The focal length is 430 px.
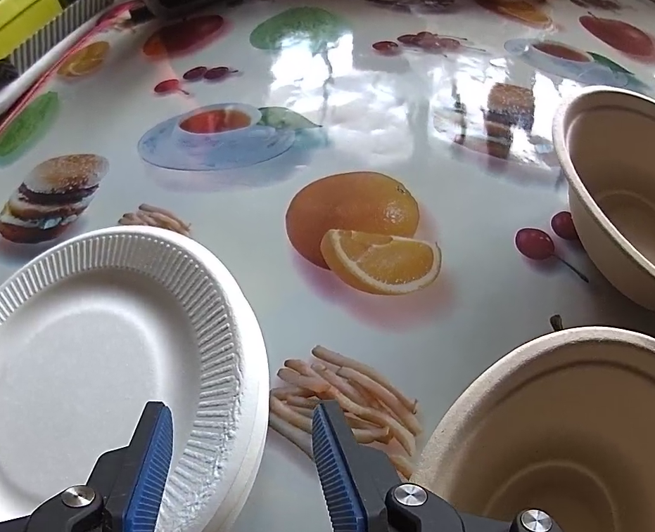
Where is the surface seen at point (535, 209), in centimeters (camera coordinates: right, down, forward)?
(10.9, -3.0, 20.5)

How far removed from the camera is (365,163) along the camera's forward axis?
0.23m

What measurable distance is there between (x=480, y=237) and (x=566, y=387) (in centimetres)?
9.0

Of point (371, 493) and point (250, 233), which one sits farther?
point (250, 233)

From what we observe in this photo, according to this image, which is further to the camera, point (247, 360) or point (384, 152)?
point (384, 152)

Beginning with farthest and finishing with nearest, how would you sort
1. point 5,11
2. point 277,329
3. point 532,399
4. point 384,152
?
1. point 5,11
2. point 384,152
3. point 277,329
4. point 532,399

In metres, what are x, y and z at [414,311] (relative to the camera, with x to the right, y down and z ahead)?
(0.037, 0.019, 0.180)

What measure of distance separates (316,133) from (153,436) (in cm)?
20.1

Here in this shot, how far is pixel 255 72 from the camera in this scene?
11.80 inches

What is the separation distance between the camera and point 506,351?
0.17 m

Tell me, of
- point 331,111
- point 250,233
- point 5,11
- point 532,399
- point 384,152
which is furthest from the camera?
point 5,11

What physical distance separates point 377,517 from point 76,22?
676 mm

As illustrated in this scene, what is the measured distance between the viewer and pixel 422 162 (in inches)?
9.00

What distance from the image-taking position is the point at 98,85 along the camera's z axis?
337mm

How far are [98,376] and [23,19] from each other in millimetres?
573

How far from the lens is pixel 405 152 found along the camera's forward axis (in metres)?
0.23

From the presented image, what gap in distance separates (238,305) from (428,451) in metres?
0.09

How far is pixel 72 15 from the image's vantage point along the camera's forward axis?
46.6 cm

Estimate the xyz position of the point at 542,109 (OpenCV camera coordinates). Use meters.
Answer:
(0.147, -0.104, 0.250)

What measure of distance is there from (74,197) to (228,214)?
119 mm

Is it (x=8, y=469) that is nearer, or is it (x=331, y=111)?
(x=8, y=469)

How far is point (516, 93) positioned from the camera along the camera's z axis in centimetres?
26.0

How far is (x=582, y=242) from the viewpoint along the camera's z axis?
0.17m
